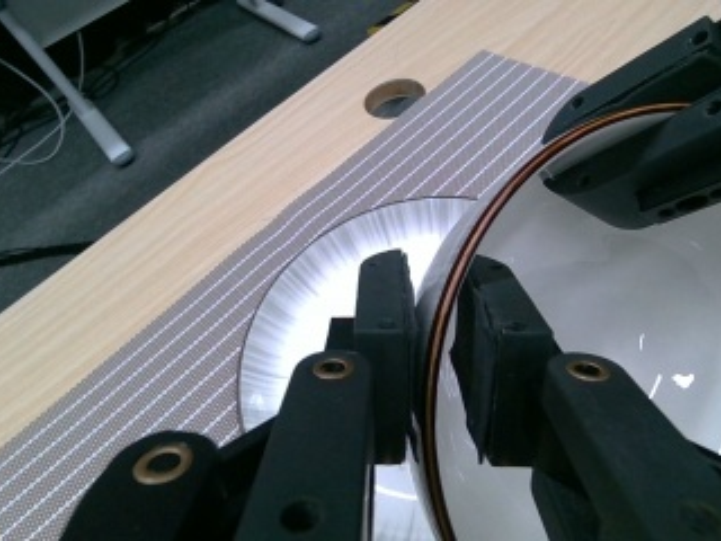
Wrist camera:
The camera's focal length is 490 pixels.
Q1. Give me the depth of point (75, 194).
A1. 155.1 centimeters.

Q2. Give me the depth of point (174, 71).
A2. 186.6 centimeters.

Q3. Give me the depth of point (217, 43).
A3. 191.6 centimeters.

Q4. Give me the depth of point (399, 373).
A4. 6.8 centimeters.

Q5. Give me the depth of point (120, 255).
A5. 36.2 centimeters.

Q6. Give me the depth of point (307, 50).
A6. 173.1 centimeters.

